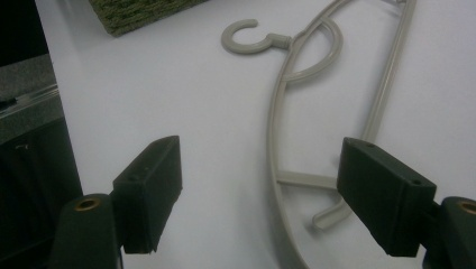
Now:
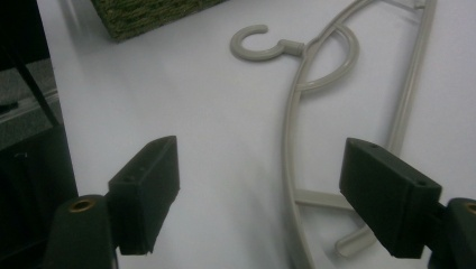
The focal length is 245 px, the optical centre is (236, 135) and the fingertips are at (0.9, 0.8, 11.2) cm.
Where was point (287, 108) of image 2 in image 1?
[273, 98]
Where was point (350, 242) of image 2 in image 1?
[326, 216]
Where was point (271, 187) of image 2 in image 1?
[256, 170]
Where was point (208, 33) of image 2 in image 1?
[200, 27]
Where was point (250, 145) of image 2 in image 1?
[238, 132]
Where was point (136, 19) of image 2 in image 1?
[131, 15]
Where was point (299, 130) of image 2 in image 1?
[284, 118]
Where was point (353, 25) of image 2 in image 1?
[338, 19]
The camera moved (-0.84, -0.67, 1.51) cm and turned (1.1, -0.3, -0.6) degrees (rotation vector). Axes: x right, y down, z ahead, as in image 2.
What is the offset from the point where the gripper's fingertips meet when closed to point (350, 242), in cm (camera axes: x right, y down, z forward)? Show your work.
Same point in image 1: (326, 216)
Lens distortion: small
Without the rotation = (326, 216) rotated by (-1.1, 0.3, 0.6) degrees = (327, 222)
Disparity in x = 327 - 350 = -23 px
Pixels from centre = 327 - 236 = 91 px
Depth = (focal length * move right - pixels from centre * move ahead) / disparity = (245 * (-0.84) - 91 * 1.51) / (-23) = (-205.8 - 137.41) / (-23) = -343.21 / (-23) = 14.9 cm
Right of the camera = (x - centre x) * depth / focal length = (350 - 236) * 14.9 / 245 = 6.9 cm
Down from the camera = (y - centre y) * depth / focal length = (242 - 135) * 14.9 / 245 = 6.5 cm
From the fingertips = (right, down, depth) - fingertips = (6.9, 6.5, 14.9) - (0.9, 0.8, 11.2) = (6.0, 5.7, 3.7) cm
Between the fingers? no
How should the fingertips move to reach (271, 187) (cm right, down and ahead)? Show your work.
Same point in image 1: (256, 170)
Lens distortion: small
Without the rotation = (256, 170) rotated by (-1.1, 0.3, 0.6) degrees = (257, 175)
Disparity in x = 257 - 271 = -14 px
Pixels from centre = 257 - 236 = 21 px
Depth = (focal length * move right - pixels from centre * move ahead) / disparity = (245 * (-0.84) - 21 * 1.51) / (-14) = (-205.8 - 31.71) / (-14) = -237.51 / (-14) = 17.0 cm
Right of the camera = (x - centre x) * depth / focal length = (271 - 236) * 17.0 / 245 = 2.4 cm
Down from the camera = (y - centre y) * depth / focal length = (187 - 135) * 17.0 / 245 = 3.6 cm
From the fingertips = (right, down, depth) - fingertips = (2.4, 3.6, 17.0) - (0.9, 0.8, 11.2) = (1.5, 2.8, 5.8) cm
Between the fingers? no
